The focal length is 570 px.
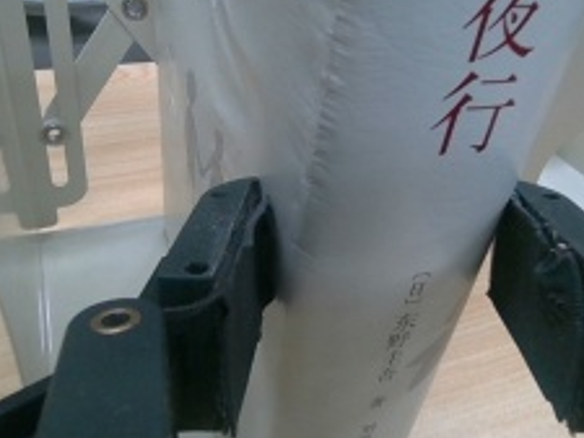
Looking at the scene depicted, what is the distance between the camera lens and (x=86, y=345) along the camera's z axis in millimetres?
64

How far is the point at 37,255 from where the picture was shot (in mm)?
235

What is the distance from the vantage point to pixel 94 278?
23.3 centimetres

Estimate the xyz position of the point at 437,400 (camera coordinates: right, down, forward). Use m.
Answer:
(0.054, 0.067, 0.209)

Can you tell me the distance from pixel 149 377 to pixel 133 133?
28.2 centimetres

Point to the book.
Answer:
(393, 76)

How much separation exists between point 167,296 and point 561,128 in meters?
0.211

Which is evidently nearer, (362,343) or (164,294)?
(164,294)

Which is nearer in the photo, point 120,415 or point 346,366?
point 120,415

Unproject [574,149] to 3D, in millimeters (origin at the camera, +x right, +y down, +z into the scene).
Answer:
(174, -43, 335)

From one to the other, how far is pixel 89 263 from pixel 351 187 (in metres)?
0.188

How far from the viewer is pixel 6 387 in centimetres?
19.7

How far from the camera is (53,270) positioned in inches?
9.20

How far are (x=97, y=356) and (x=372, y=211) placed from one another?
40mm

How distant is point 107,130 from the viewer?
0.323 meters

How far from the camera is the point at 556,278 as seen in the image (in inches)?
3.13

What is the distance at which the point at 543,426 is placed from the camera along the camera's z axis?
0.673 ft

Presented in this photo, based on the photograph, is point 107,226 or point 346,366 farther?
point 107,226
